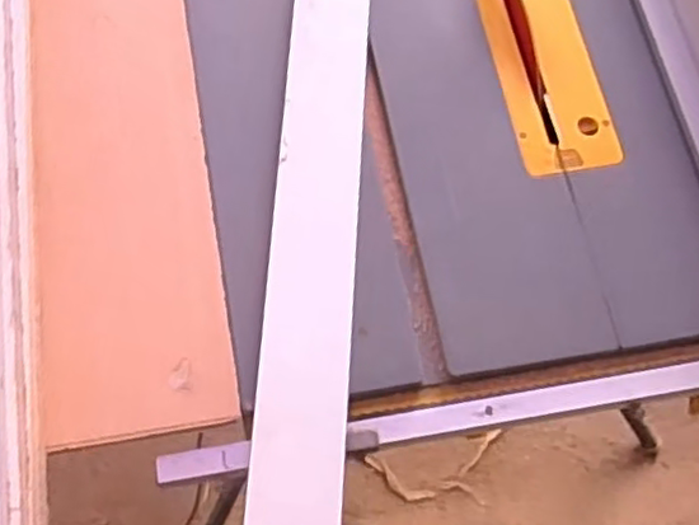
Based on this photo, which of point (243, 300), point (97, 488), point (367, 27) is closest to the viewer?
point (243, 300)

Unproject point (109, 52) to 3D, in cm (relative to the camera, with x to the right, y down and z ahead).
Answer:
(-22.8, -19.9, 75.4)

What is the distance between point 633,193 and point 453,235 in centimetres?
17.0

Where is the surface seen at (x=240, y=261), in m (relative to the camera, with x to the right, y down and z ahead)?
(-0.095, -0.001, 0.698)

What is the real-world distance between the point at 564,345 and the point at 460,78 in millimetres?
266

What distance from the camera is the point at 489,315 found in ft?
2.330

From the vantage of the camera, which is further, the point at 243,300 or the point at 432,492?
the point at 432,492

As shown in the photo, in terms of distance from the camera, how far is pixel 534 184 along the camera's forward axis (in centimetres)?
74.8

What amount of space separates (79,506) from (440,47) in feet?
3.511

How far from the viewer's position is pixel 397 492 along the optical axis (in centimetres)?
146.7

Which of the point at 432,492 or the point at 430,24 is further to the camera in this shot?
the point at 432,492

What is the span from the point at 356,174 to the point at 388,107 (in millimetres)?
84

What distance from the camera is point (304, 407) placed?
2.129 ft

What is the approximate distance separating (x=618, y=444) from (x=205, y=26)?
1129 millimetres

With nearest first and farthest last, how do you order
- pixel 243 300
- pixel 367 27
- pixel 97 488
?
1. pixel 243 300
2. pixel 367 27
3. pixel 97 488

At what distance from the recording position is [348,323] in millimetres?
676

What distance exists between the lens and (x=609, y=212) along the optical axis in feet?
2.435

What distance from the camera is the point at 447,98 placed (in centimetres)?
76.1

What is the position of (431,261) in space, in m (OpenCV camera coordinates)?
(0.073, -0.001, 0.725)

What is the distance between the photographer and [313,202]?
2.330 feet

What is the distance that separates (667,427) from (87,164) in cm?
120.8

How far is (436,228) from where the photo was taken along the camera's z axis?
734 mm

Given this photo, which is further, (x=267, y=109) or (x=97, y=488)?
(x=97, y=488)
